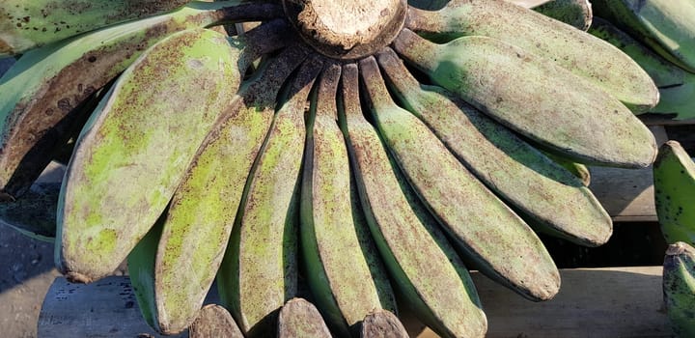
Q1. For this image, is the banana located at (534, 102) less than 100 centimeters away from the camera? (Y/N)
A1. Y

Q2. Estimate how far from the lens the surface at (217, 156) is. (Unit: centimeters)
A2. 49.2

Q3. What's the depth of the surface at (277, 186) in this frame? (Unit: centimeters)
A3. 50.4

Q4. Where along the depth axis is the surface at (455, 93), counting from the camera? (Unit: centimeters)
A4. 52.3

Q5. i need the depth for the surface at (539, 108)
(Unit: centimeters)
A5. 51.0

